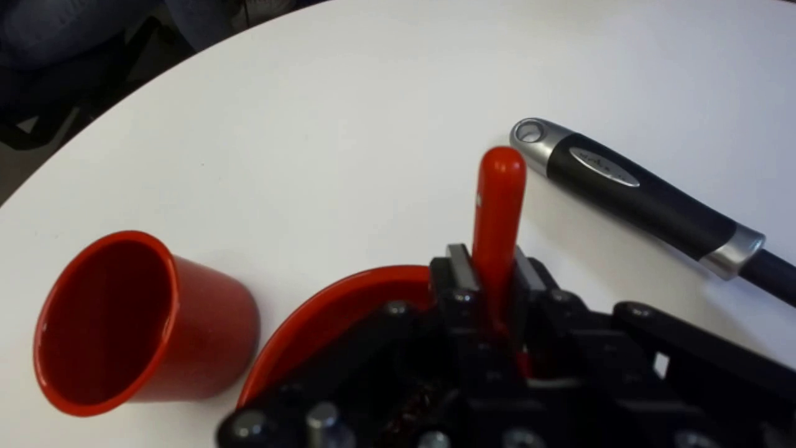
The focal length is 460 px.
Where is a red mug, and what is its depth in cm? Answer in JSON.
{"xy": [211, 329], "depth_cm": 24.1}
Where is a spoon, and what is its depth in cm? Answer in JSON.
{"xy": [499, 198], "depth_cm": 13.7}
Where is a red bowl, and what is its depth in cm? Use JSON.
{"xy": [336, 307], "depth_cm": 22.9}
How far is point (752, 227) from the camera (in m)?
0.223
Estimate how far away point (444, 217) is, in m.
0.279
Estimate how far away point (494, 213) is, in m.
0.140
